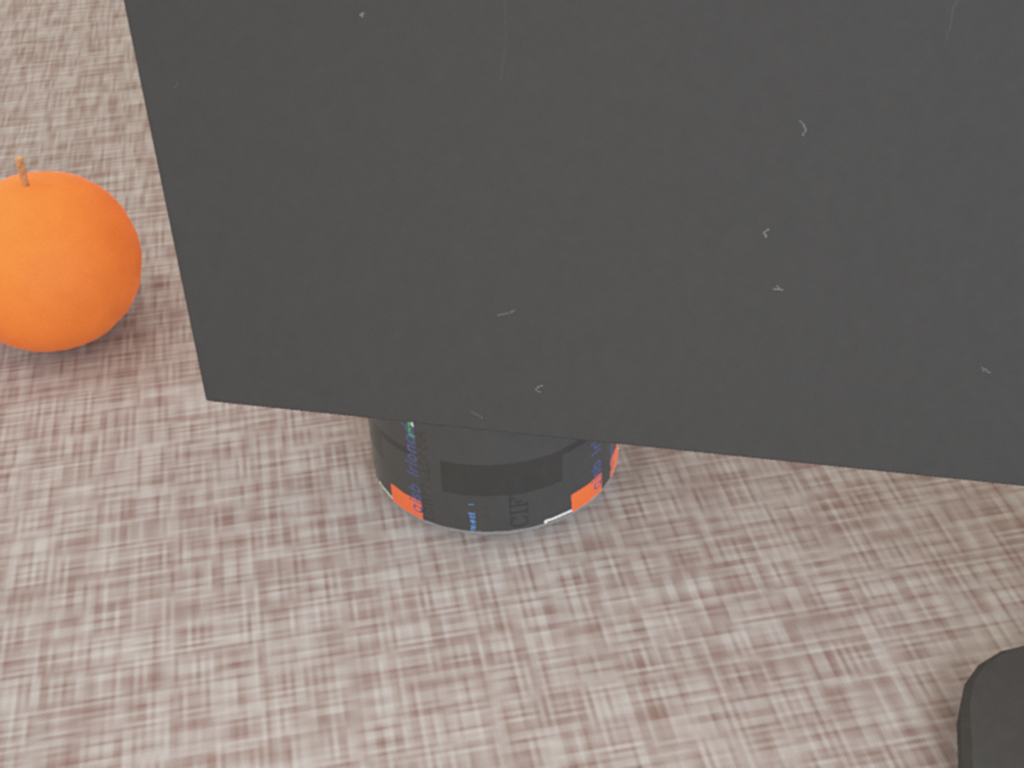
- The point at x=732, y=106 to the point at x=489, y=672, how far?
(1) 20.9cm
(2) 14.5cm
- (1)
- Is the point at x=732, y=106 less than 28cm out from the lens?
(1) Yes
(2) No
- (1)
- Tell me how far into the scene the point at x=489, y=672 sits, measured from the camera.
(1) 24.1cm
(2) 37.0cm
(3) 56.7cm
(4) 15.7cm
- (2)
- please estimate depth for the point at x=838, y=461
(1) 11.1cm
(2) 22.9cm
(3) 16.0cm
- (2)
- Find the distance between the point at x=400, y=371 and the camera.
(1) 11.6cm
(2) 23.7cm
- (2)
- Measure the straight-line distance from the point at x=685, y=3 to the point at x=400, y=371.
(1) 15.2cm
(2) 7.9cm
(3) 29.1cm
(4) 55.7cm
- (2)
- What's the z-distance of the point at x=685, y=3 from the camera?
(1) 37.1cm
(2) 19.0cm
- (2)
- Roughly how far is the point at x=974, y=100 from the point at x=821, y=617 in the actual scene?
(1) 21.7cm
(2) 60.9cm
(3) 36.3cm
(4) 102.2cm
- (1)
